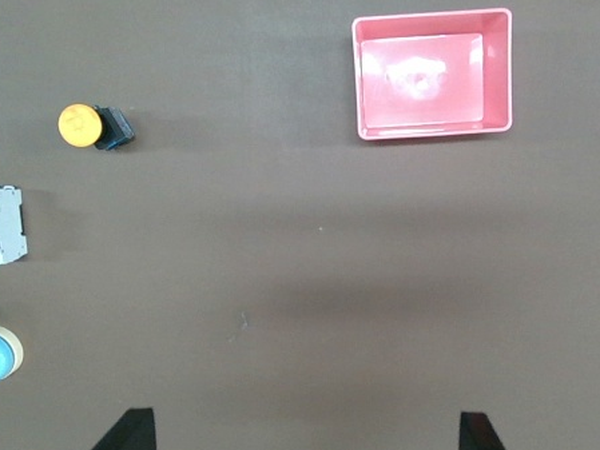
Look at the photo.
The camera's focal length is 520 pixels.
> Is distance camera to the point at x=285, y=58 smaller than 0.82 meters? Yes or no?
yes
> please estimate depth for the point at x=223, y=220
0.58 meters
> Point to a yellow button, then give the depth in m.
x=79, y=126, 0.49 meters
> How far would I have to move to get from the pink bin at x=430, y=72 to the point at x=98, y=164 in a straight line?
0.37 meters
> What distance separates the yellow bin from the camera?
not in this picture
